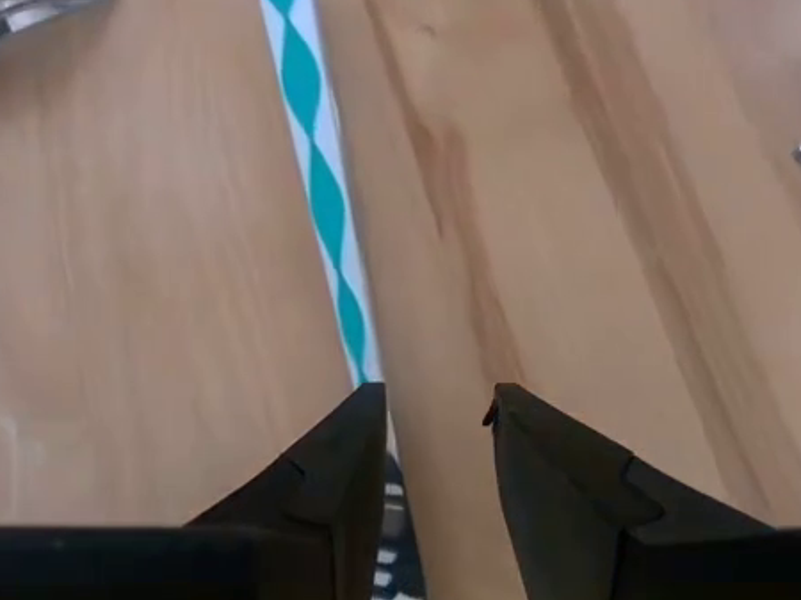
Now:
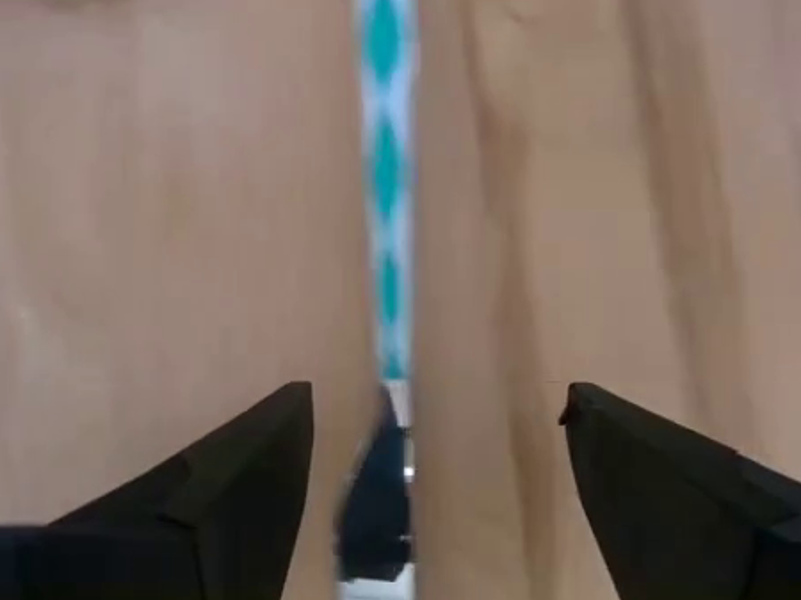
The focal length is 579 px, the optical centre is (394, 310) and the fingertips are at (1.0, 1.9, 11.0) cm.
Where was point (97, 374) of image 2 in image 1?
[85, 465]
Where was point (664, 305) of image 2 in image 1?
[642, 275]
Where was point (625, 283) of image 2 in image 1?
[596, 264]
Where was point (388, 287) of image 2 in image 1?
[348, 319]
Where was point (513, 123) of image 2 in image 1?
[446, 132]
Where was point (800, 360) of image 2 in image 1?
[799, 307]
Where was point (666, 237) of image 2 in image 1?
[629, 209]
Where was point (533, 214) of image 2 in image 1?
[484, 216]
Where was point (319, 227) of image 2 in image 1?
[274, 278]
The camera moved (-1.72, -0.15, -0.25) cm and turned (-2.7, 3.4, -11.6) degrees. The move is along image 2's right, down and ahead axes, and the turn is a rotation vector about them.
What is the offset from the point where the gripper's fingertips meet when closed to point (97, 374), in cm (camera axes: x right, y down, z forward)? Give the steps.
Match in image 1: (85, 465)
Lens distortion: small
Corrected for the turn = (85, 465) rotated by (2.7, -3.4, 11.6) degrees = (19, 371)
Shift in x = 19 − 97 = -78 px
Pixels from centre = 19 − 394 = -375 px
Depth = (focal length × move right − pixels from centre × move ahead) / shift = (579 × (-1.72) − (-375) × (-0.25)) / (-78) = (-995.88 − 93.75) / (-78) = -1089.63 / (-78) = 14.0 cm
Right of the camera = (x − centre x) × depth / focal length = (97 − 394) × 14.0 / 579 = -7.2 cm
Down from the camera = (y − centre y) × depth / focal length = (374 − 310) × 14.0 / 579 = 1.5 cm
Offset = (right, down, depth) − fingertips = (-7.2, 1.5, 14.0) − (1.0, 1.9, 11.0) = (-8.2, -0.4, 3.0) cm
Would the fingertips close on that exact spot? no
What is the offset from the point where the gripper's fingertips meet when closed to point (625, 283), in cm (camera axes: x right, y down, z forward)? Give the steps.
Match in image 1: (596, 264)
Lens distortion: small
Corrected for the turn = (596, 264) rotated by (2.7, -3.4, 11.6) degrees = (567, 275)
Shift in x = 567 − 625 = -58 px
Pixels from centre = 567 − 394 = 173 px
Depth = (focal length × move right − pixels from centre × move ahead) / shift = (579 × (-1.72) − 173 × (-0.25)) / (-58) = (-995.88 − (-43.25)) / (-58) = -952.63 / (-58) = 16.4 cm
Right of the camera = (x − centre x) × depth / focal length = (625 − 394) × 16.4 / 579 = 6.5 cm
Down from the camera = (y − centre y) × depth / focal length = (283 − 310) × 16.4 / 579 = -0.8 cm
Offset = (right, down, depth) − fingertips = (6.5, -0.8, 16.4) − (1.0, 1.9, 11.0) = (5.5, -2.7, 5.4) cm
Would the fingertips close on that exact spot? no
